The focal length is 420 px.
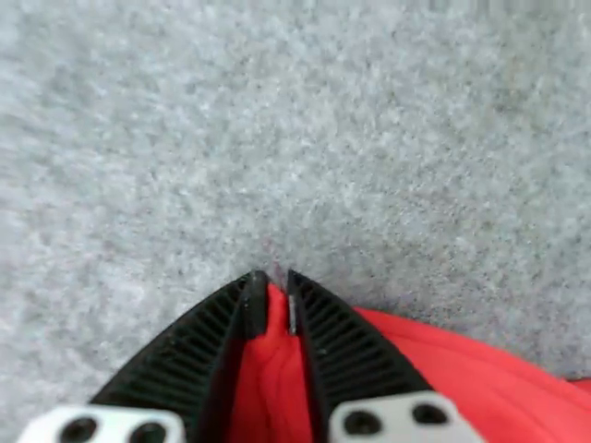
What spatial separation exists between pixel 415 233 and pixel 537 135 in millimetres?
49

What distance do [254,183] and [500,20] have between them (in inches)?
3.37

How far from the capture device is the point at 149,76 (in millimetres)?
112

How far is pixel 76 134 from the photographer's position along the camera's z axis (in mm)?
113

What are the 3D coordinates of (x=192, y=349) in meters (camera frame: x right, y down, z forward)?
(-0.021, 0.030, 0.095)

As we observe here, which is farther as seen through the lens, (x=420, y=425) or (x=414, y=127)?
(x=414, y=127)

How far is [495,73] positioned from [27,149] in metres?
0.135

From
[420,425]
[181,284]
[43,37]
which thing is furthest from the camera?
[181,284]

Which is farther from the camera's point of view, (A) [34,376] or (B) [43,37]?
(A) [34,376]

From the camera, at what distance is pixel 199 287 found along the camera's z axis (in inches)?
5.03

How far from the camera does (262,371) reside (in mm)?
125

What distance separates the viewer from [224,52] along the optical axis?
113 mm

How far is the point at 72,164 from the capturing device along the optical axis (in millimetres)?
115

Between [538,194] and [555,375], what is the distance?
0.227ft

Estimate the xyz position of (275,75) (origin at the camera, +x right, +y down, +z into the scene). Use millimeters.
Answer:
(-2, -39, 116)

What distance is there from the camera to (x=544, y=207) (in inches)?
5.44

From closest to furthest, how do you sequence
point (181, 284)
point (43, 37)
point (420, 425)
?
point (420, 425) < point (43, 37) < point (181, 284)

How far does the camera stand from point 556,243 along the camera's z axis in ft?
0.466

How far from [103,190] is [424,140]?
0.095m

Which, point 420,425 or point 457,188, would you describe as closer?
point 420,425

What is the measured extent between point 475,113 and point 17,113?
129 mm

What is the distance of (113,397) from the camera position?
82 millimetres

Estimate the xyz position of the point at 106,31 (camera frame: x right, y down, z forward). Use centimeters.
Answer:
(-4.6, -4.8, 10.8)
